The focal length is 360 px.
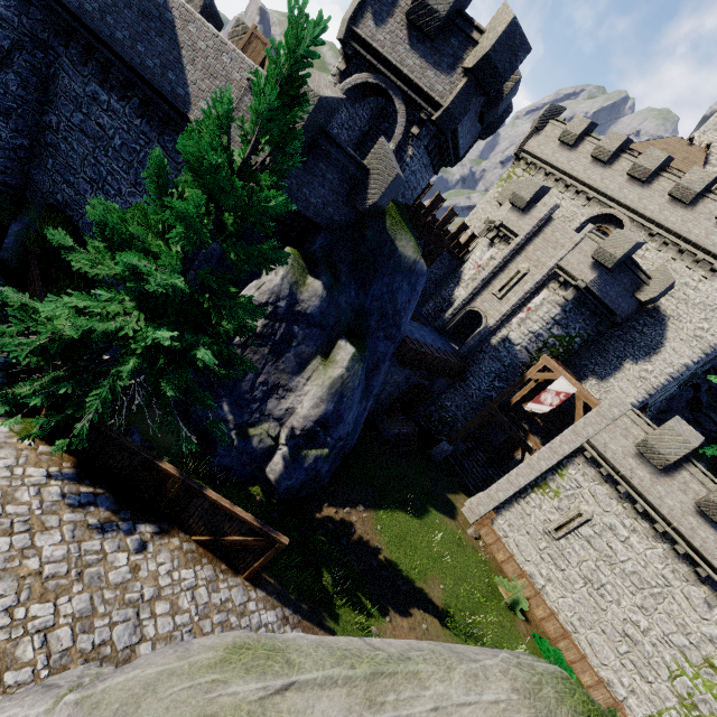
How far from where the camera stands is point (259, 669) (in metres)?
3.07

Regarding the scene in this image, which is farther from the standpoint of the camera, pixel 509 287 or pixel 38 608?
pixel 509 287

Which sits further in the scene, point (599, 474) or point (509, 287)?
point (509, 287)

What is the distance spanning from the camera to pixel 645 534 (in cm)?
1678

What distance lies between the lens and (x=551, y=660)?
17.0 m

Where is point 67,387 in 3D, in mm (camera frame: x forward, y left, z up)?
(7164, 5810, -571)

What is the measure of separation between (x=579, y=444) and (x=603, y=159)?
66.9ft

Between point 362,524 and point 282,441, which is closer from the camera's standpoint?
point 282,441

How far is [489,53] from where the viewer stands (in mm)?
12156

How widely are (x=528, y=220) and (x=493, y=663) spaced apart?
2629 cm

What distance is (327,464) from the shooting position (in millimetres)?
14688

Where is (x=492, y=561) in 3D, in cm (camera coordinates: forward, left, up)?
(2006, -749, -1138)

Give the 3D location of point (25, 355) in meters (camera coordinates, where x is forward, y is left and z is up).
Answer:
(6.75, 6.28, 0.05)

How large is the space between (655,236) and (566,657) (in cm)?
2510

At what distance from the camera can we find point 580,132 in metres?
26.2

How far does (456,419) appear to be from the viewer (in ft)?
86.8

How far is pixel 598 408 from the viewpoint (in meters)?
18.4

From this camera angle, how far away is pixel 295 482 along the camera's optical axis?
13.9 meters

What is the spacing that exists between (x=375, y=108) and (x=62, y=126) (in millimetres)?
13331

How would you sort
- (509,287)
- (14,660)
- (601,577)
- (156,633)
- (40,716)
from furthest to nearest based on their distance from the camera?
(509,287)
(601,577)
(156,633)
(14,660)
(40,716)

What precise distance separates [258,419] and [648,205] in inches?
1092

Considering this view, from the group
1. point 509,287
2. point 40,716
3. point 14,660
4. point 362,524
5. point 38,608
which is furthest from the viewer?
point 509,287

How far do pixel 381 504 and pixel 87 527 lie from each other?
1238cm
